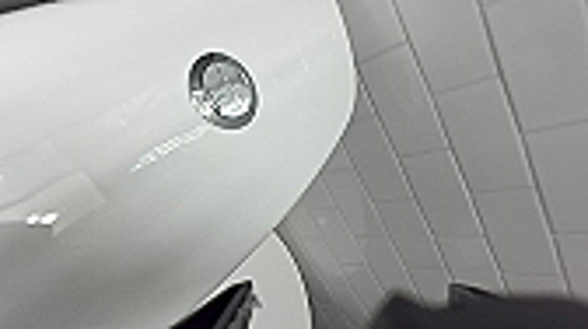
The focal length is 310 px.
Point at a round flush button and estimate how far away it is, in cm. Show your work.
Location: (222, 89)
Edges: (224, 54), (224, 127)
Size in pixels = 127 - 54 = 73 px
True size: about 5.7 cm
Distance = focal length * true size / size in pixels = 310 * 5.7 / 73 = 24.2 cm
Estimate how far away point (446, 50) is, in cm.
36.0
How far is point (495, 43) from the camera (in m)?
0.331
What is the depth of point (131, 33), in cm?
19.6
